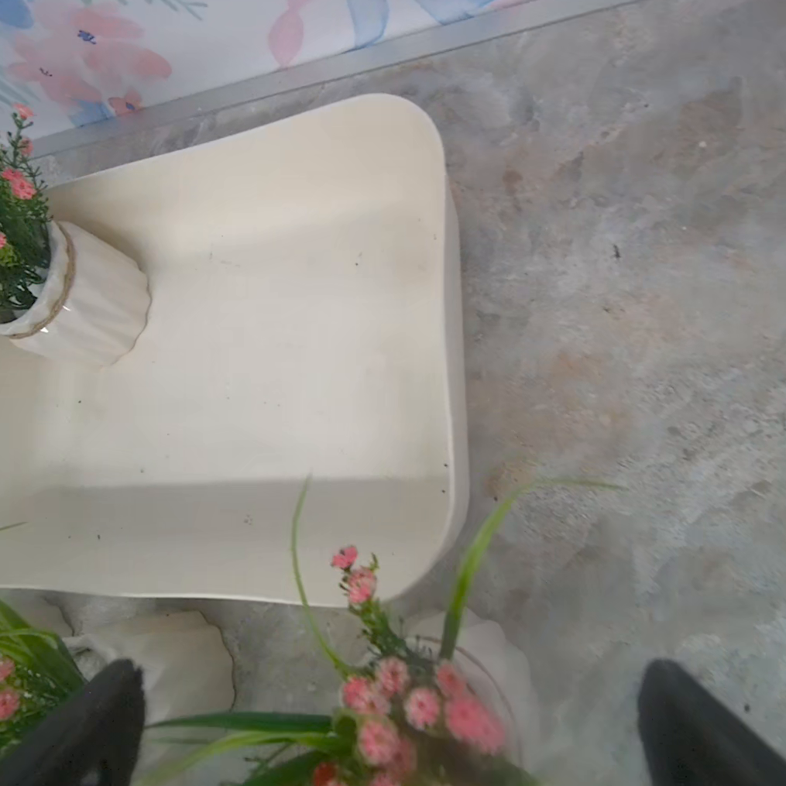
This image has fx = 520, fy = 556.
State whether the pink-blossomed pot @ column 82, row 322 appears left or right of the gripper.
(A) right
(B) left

B

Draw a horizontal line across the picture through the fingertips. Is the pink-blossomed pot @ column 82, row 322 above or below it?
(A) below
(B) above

B

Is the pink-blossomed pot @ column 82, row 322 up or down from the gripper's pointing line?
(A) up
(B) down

B

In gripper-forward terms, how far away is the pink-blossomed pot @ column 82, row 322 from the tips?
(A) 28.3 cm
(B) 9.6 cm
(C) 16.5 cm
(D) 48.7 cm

A

